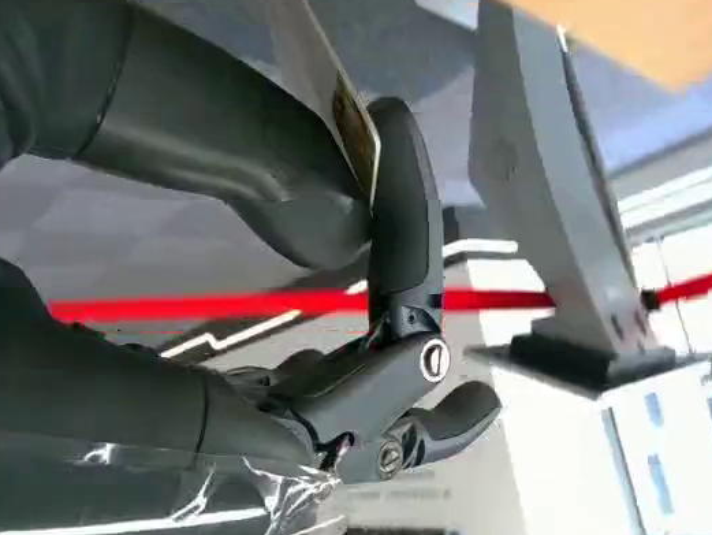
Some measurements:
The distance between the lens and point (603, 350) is 1110 millimeters.
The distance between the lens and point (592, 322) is 1123 millimeters.
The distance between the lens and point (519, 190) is 1261 millimeters.
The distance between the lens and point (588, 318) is 1130 millimeters.
